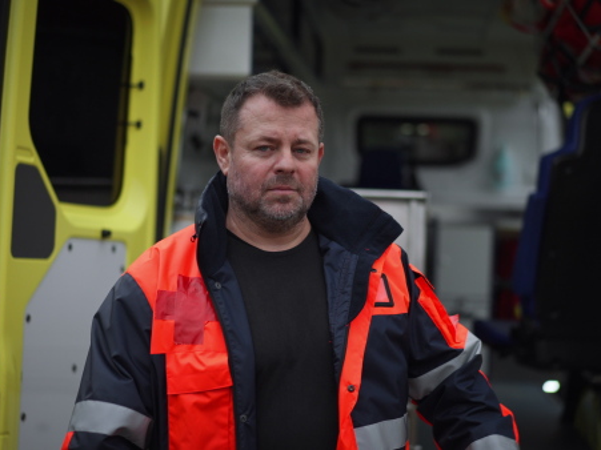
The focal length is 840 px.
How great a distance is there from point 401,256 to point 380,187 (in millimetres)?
4050

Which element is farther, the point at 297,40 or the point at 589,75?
the point at 297,40

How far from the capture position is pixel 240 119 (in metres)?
1.99

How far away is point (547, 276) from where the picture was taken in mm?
3864

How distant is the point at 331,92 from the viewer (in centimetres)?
708

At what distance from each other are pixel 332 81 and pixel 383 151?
1048 mm

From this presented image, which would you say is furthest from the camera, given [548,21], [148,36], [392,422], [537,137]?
[537,137]

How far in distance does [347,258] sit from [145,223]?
122cm

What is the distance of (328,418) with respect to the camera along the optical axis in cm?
194

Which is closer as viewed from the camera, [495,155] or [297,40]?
[297,40]

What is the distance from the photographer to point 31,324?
2518 mm

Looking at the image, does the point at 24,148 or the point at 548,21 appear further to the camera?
the point at 548,21

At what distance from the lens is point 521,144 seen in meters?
7.05

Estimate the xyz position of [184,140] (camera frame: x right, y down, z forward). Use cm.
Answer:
(-57, -41, 412)

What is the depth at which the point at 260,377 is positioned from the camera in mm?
1899

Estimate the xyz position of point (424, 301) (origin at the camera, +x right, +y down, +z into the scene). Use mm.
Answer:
(310, 192, 2098)

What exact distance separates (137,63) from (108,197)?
0.52 m

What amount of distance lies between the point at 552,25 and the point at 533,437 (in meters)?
2.18

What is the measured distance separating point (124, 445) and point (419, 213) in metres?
2.02

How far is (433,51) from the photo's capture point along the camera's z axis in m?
6.80

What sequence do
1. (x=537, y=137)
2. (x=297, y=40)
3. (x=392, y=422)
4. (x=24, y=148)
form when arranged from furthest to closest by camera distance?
(x=537, y=137) > (x=297, y=40) > (x=24, y=148) > (x=392, y=422)

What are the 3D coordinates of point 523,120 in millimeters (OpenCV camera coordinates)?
(1883, -885, 7077)

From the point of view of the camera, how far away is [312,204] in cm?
218
